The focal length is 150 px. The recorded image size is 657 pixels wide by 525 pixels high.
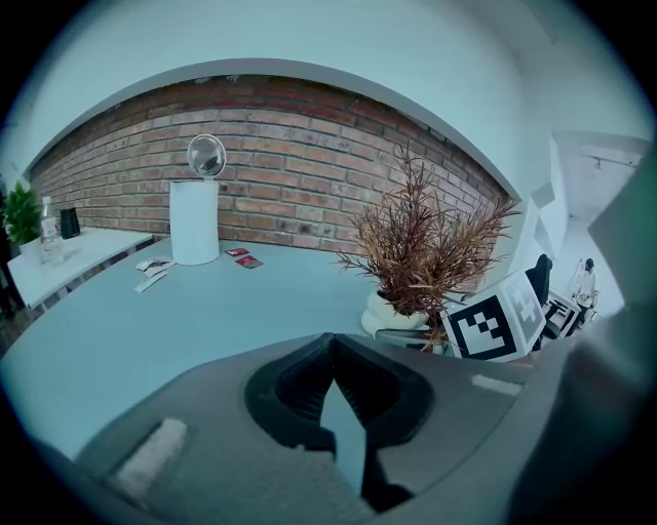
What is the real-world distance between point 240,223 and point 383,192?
1.925 feet

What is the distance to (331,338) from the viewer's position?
0.098 m

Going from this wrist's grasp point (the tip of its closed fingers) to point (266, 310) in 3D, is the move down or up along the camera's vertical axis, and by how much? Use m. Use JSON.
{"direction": "down", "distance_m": 0.036}

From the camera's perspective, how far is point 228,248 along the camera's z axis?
47.1 cm

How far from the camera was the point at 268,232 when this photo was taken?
57.5 centimetres

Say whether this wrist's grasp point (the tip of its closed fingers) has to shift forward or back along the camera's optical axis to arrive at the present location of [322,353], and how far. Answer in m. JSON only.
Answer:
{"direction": "back", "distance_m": 0.022}

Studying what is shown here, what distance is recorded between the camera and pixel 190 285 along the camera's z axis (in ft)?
0.858

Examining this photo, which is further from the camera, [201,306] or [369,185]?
[369,185]

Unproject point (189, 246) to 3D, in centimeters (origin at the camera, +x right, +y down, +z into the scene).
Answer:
(-35.6, -3.6, 31.5)

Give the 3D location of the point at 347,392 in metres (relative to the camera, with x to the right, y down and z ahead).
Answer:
(0.012, 0.091, 0.088)

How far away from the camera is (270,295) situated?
0.303 metres

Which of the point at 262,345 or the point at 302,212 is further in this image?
the point at 302,212

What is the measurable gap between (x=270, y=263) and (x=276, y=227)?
0.194 meters

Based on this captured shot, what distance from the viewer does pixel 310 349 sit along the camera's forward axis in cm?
8.2

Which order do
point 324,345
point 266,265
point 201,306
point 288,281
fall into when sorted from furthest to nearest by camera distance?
point 266,265
point 288,281
point 201,306
point 324,345

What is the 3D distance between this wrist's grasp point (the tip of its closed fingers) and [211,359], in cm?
17.9

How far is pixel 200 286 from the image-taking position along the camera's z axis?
0.269 meters

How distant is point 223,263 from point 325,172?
0.465 metres

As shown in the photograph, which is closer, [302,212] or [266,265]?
[266,265]

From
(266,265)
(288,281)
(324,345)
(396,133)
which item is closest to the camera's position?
(324,345)

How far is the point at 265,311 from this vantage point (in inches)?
10.19

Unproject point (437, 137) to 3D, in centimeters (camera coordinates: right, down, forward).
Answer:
(52.0, -59.3, 53.6)

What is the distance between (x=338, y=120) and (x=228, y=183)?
0.472m

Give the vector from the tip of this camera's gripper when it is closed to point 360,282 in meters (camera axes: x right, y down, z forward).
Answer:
(0.081, 0.009, 0.326)

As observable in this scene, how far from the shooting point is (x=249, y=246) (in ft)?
1.728

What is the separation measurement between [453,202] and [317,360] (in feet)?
3.198

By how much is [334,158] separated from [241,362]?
2.079 ft
